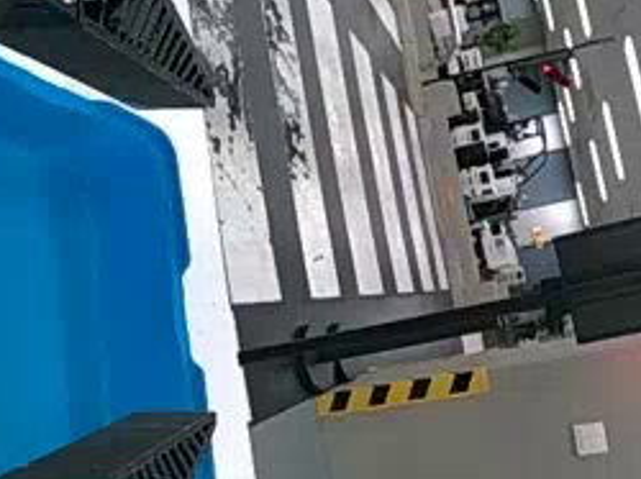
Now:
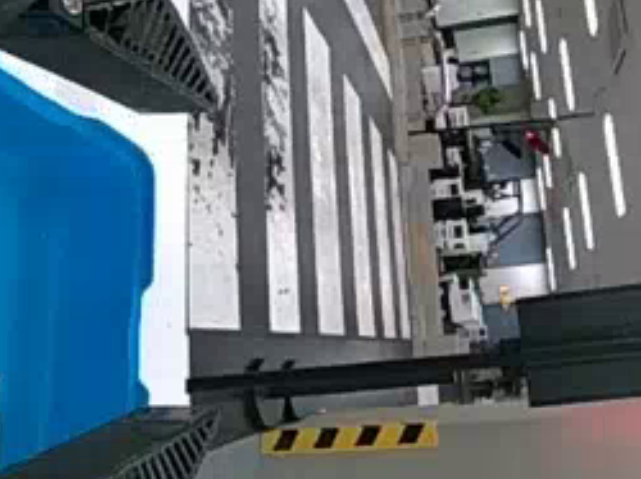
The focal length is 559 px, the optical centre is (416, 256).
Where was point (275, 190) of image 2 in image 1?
[297, 159]
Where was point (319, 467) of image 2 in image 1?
[376, 424]
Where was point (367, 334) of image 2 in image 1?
[406, 290]
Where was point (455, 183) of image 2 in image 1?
[475, 128]
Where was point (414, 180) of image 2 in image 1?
[433, 131]
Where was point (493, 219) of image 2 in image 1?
[518, 160]
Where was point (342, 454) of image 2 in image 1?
[396, 409]
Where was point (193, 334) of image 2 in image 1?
[237, 309]
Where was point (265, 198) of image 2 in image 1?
[288, 168]
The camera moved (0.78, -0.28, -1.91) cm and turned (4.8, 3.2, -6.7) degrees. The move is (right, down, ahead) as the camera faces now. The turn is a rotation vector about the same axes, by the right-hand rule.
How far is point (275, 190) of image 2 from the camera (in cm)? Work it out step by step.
Same point in image 1: (297, 159)
Lens distortion: small
With the camera's turn undone = (297, 159) rotated by (-4.8, -3.2, 6.7) degrees = (275, 191)
Disparity in y = 191 - 190 = 1 px, too small to triangulate
Depth ≈ 297.3 cm
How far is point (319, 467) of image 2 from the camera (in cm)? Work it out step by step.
Same point in image 1: (376, 424)
Lens distortion: small
With the camera's turn undone = (376, 424) rotated by (-4.8, -3.2, 6.7) degrees = (320, 470)
Disparity in y = 470 - 467 = 3 px, too small to triangulate
Depth ≈ 243.1 cm
